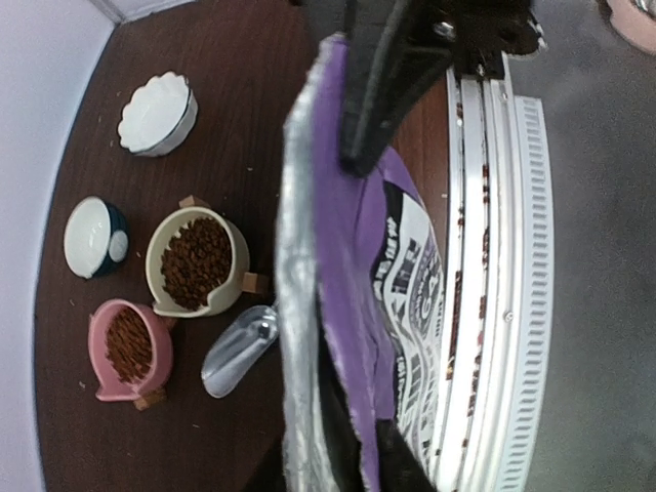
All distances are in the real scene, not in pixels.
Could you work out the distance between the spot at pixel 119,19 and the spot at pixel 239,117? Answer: around 0.559 metres
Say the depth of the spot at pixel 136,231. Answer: around 0.449 metres
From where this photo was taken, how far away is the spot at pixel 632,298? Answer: around 0.313 metres
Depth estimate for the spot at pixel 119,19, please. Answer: around 0.582 metres
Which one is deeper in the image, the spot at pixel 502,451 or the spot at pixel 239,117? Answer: the spot at pixel 239,117
